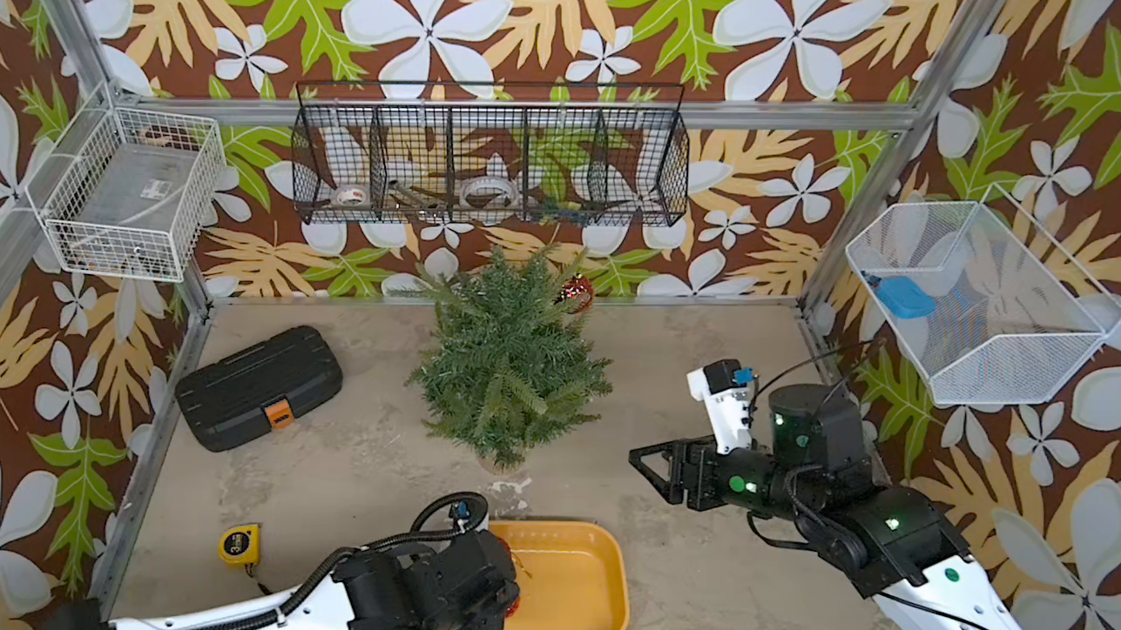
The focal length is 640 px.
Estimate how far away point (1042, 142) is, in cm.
75.7
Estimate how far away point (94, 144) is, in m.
0.874
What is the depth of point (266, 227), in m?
1.136
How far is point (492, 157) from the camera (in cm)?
100.9
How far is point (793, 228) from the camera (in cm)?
114.2
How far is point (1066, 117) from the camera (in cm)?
72.3
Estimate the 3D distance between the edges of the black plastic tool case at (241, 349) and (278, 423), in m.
0.150
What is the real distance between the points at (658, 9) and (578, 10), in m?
0.107
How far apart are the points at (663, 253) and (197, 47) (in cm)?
83.4
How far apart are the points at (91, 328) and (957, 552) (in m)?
1.032
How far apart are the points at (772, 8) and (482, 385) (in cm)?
63.5
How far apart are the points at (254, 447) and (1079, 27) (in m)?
1.190
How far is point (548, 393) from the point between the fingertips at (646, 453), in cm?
15.3
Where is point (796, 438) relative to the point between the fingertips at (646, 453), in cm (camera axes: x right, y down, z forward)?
7.8, -3.7, -18.0
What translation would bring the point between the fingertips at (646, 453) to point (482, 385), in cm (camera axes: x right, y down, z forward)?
-18.5, -7.6, 4.9
